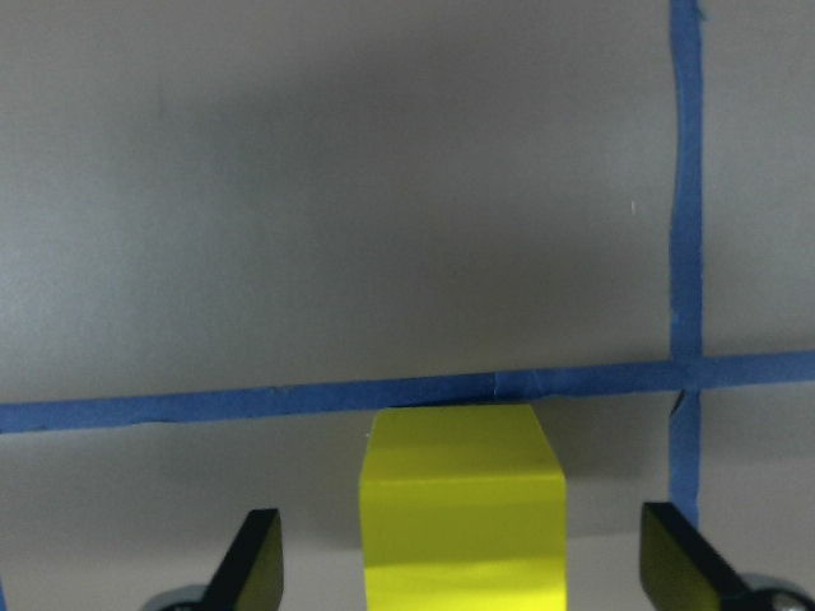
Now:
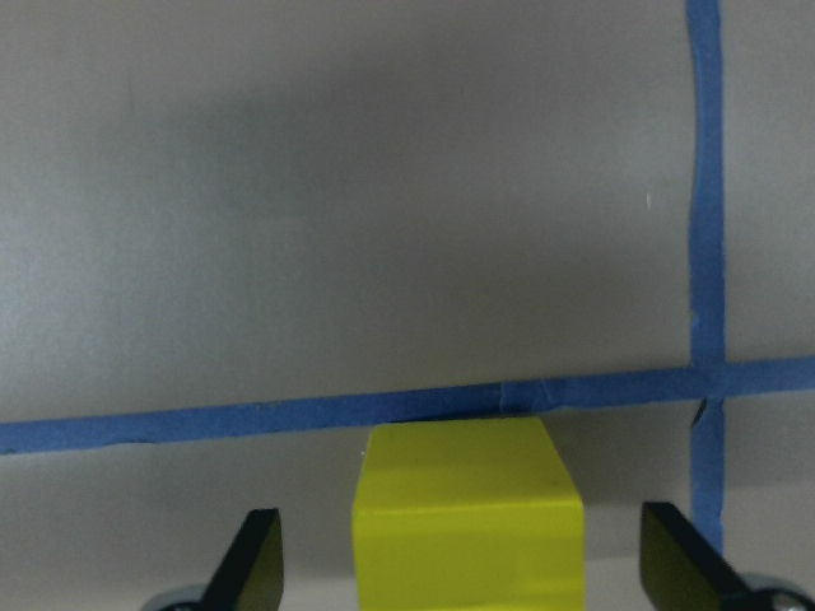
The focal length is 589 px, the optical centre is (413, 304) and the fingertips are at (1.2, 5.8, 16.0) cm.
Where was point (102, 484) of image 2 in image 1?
[127, 460]
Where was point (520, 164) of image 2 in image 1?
[516, 171]
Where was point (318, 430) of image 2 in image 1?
[328, 413]
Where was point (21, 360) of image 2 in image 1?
[54, 345]
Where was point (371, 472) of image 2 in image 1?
[375, 451]
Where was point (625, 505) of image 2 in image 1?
[608, 487]
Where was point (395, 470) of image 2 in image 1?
[399, 445]
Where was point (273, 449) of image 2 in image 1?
[285, 430]
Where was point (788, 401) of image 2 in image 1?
[760, 394]
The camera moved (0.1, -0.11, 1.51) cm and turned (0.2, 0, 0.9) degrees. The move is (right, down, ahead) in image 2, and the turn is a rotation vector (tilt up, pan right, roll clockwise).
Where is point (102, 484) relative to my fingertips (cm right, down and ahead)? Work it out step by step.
Same point in image 1: (127, 460)
Lens distortion: small
With the camera's turn undone = (127, 460) rotated by (-0.2, 0, -0.9) degrees = (129, 467)
Disparity in x = 129 - 102 = 27 px
Pixels from centre = 129 - 413 = -284 px
Depth = (focal length · move right - pixels from centre · move ahead) / disparity = (589 · 0.1 - (-284) · 1.51) / 27 = (58.9 - (-428.84)) / 27 = 487.74 / 27 = 18.1 cm
Right of the camera = (x - centre x) · depth / focal length = (102 - 413) · 18.1 / 589 = -9.6 cm
Down from the camera = (y - centre y) · depth / focal length = (484 - 304) · 18.1 / 589 = 5.5 cm
Offset = (right, down, depth) - fingertips = (-9.6, 5.5, 18.1) - (1.2, 5.8, 16.0) = (-10.8, -0.3, 2.1) cm
Between the fingers? no
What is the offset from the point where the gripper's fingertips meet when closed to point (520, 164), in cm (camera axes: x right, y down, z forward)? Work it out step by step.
Same point in image 1: (516, 171)
Lens distortion: small
With the camera's turn undone = (516, 171) rotated by (-0.2, 0, -0.9) degrees = (514, 172)
Disparity in y = 172 - 164 = 8 px, too small to triangulate
Estimated depth ≈ 16.3 cm
Right of the camera = (x - centre x) · depth / focal length = (520 - 413) · 16.3 / 589 = 3.0 cm
Down from the camera = (y - centre y) · depth / focal length = (164 - 304) · 16.3 / 589 = -3.9 cm
Offset = (right, down, depth) - fingertips = (3.0, -3.9, 16.3) - (1.2, 5.8, 16.0) = (1.8, -9.7, 0.3) cm
Between the fingers? no
